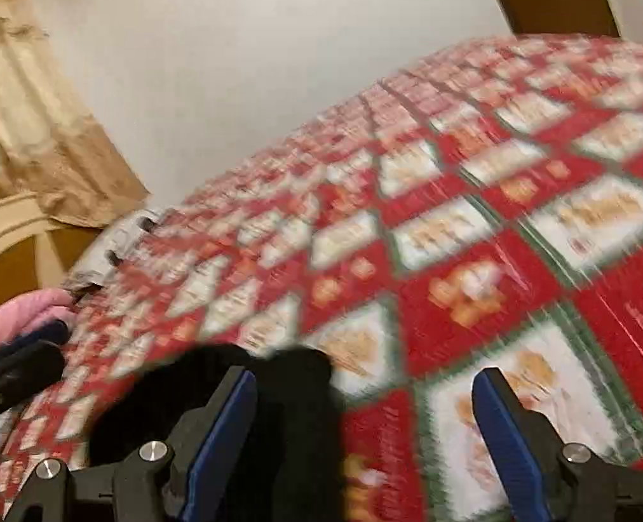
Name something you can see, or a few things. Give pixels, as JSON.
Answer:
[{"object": "pink pillow", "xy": [8, 328]}]

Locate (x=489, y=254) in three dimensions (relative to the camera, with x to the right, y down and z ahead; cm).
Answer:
(11.1, -0.5, 24.2)

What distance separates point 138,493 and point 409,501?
13.0 cm

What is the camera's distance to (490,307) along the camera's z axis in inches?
8.03

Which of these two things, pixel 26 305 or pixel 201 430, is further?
pixel 26 305

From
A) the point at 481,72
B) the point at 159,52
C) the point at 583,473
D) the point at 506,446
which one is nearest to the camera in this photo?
the point at 583,473

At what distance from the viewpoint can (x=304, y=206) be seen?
631 millimetres

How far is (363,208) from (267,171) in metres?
0.66

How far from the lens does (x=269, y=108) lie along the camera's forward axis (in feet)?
7.66

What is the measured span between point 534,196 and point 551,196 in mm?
17

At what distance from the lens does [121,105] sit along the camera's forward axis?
7.488 feet

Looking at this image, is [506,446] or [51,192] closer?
[506,446]

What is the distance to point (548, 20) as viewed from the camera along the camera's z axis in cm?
190.7

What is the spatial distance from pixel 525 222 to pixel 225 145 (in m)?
2.44

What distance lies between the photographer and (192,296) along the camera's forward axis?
58.4 cm

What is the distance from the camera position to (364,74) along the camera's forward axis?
223.1 cm

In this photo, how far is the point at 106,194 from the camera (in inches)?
68.31

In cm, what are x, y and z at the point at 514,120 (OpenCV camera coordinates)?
(25.5, -19.2, 45.5)
